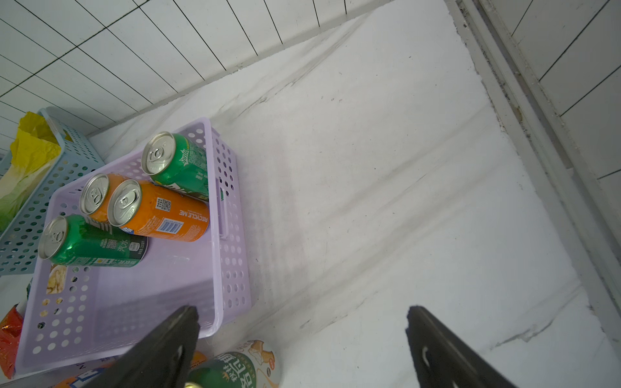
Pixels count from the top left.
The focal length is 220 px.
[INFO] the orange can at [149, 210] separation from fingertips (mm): 248
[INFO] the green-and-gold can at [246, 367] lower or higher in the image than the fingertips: lower
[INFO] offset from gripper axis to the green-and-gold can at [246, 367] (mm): 57 to the left, 155 down
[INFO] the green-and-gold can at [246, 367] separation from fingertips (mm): 176
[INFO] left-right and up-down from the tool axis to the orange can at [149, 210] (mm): 184 to the left, 45 down
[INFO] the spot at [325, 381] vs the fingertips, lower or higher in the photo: lower
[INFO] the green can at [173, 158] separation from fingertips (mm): 242
